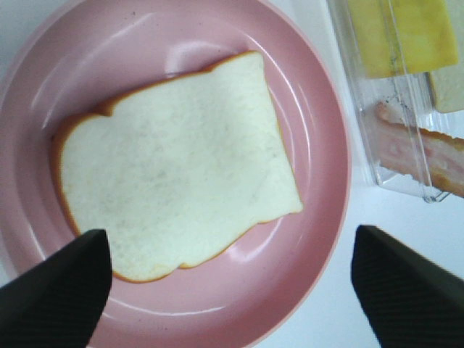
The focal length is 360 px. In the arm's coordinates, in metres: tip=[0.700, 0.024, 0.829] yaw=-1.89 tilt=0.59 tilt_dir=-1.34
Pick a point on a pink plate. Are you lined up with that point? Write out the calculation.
Pink plate: pixel (98, 48)
Going straight down, the gripper lands at: (156, 210)
Error right in the image ~ -0.024 m
Error up in the image ~ 0.082 m
Image right, in the arm's axes = (cos(yaw), sin(yaw)) = (cos(-1.89), sin(-1.89)) = (-0.314, -0.949)
Image up, in the arm's axes = (-sin(yaw), cos(yaw)) = (0.949, -0.314)
Move = error right * image right + error up * image up = -0.024 * (-0.314, -0.949) + 0.082 * (0.949, -0.314) = (0.085, -0.003) m
New position = tip + move = (0.700, 0.024) + (0.085, -0.003) = (0.785, 0.021) m
Length of the move = sqrt(0.085**2 + (-0.003)**2) = 0.085 m
Lined up (within 0.02 m)? 0.085 >= 0.02, so no
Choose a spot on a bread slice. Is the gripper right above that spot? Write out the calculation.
Bread slice: pixel (185, 167)
Going straight down, the gripper lands at: (156, 210)
Error right in the image ~ 0.016 m
Error up in the image ~ 0.022 m
Image right, in the arm's axes = (cos(yaw), sin(yaw)) = (cos(-1.89), sin(-1.89)) = (-0.314, -0.949)
Image up, in the arm's axes = (-sin(yaw), cos(yaw)) = (0.949, -0.314)
Move = error right * image right + error up * image up = 0.016 * (-0.314, -0.949) + 0.022 * (0.949, -0.314) = (0.016, -0.022) m
New position = tip + move = (0.700, 0.024) + (0.016, -0.022) = (0.716, 0.002) m
Length of the move = sqrt(0.016**2 + (-0.022)**2) = 0.027 m
Lined up (within 0.02 m)? 0.027 >= 0.02, so no
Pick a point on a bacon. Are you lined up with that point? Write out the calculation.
Bacon: pixel (444, 150)
Going straight down, the gripper lands at: (156, 210)
Error right in the image ~ 0.184 m
Error up in the image ~ 0.031 m
Image right, in the arm's axes = (cos(yaw), sin(yaw)) = (cos(-1.89), sin(-1.89)) = (-0.314, -0.949)
Image up, in the arm's axes = (-sin(yaw), cos(yaw)) = (0.949, -0.314)
Move = error right * image right + error up * image up = 0.184 * (-0.314, -0.949) + 0.031 * (0.949, -0.314) = (-0.028, -0.184) m
New position = tip + move = (0.700, 0.024) + (-0.028, -0.184) = (0.672, -0.160) m
Length of the move = sqrt((-0.028)**2 + (-0.184)**2) = 0.186 m
Lined up (within 0.02 m)? 0.186 >= 0.02, so no
